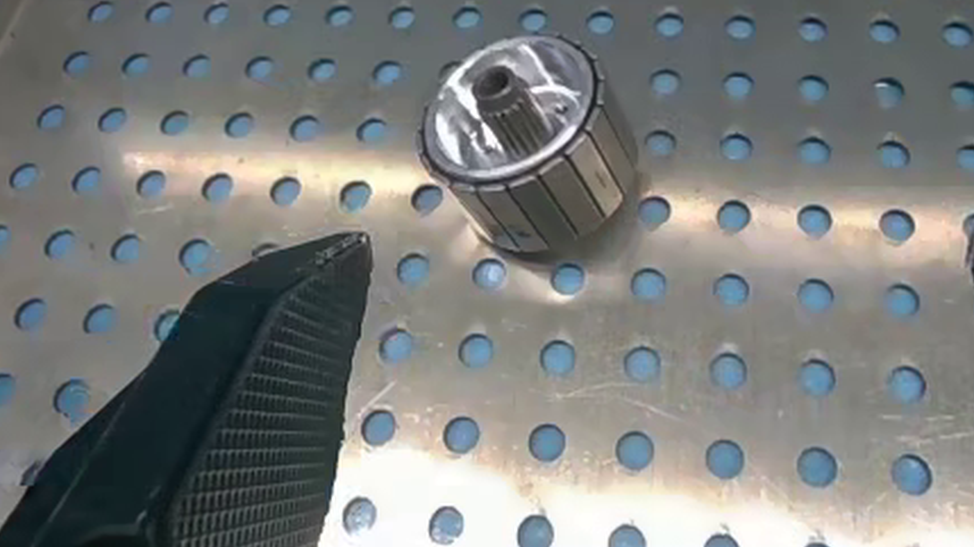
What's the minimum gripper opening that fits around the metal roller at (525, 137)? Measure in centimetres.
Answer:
4 cm.
